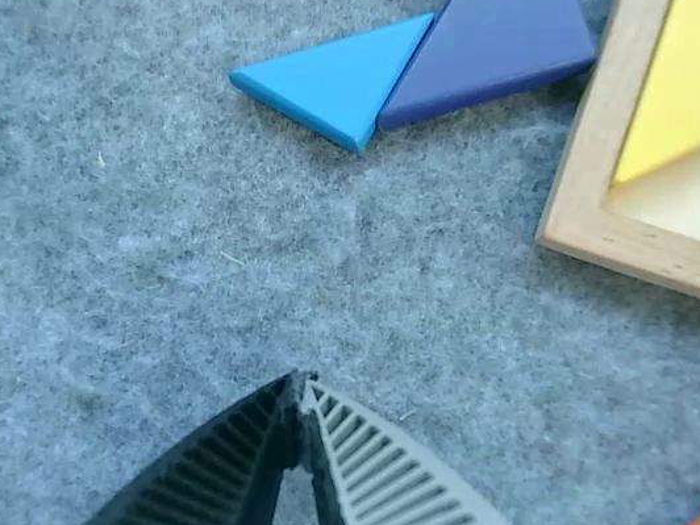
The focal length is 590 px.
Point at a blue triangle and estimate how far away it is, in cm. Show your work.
Position in the image: (336, 83)
Edge pixels: (330, 42), (361, 149)
Span in pixels = sqrt((361 - 330)^2 + (149 - 42)^2) = 111 px
Real span: about 2.4 cm
Depth = focal length * real span / span in pixels = 590 * 2.4 / 111 = 12.8 cm
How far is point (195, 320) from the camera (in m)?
0.14
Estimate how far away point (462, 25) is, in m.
0.13
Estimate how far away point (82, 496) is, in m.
0.14
